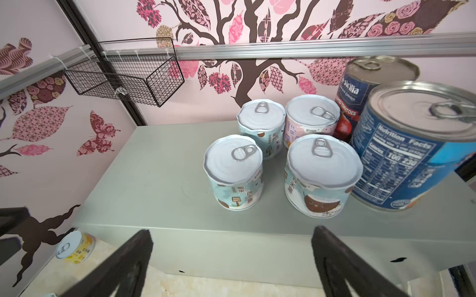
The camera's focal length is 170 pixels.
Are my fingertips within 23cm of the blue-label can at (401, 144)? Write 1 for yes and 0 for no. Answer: 1
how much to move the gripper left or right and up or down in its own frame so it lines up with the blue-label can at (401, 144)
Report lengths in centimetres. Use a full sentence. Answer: The alignment correction needed for the blue-label can at (401, 144) in the gripper's frame is 15cm right and 2cm up.
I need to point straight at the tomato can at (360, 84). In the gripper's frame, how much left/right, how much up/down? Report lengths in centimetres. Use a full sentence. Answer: To line the gripper up with the tomato can at (360, 84) in its own frame, it should move 16cm right and 5cm up.
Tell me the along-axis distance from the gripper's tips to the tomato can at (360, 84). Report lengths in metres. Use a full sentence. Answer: The approach-axis offset between the TCP and the tomato can at (360, 84) is 0.15m.
